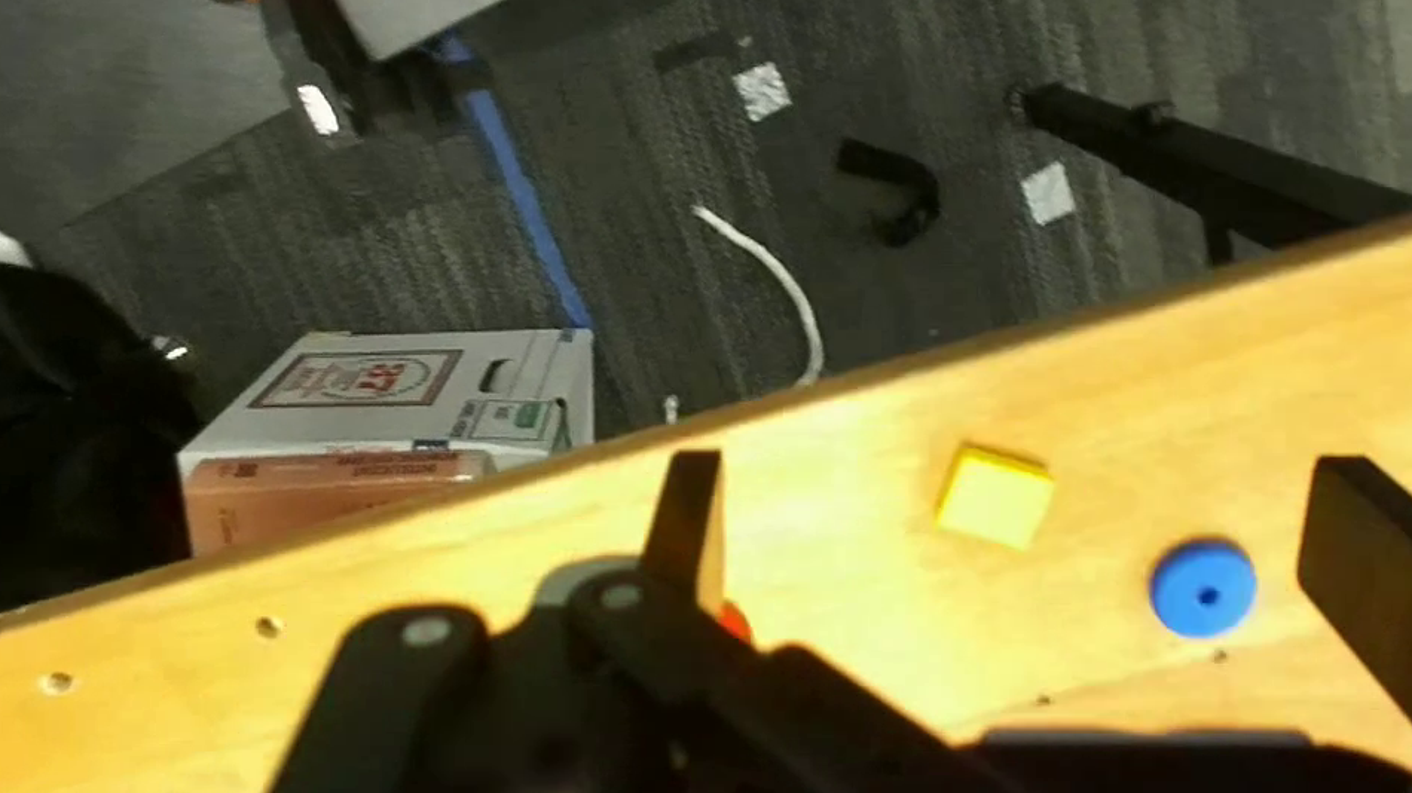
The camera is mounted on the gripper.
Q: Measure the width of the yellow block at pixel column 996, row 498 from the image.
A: About 3.6 centimetres
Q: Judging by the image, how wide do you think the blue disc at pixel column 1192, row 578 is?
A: About 3.7 centimetres
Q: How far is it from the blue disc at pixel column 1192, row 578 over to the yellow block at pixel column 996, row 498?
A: About 8.0 centimetres
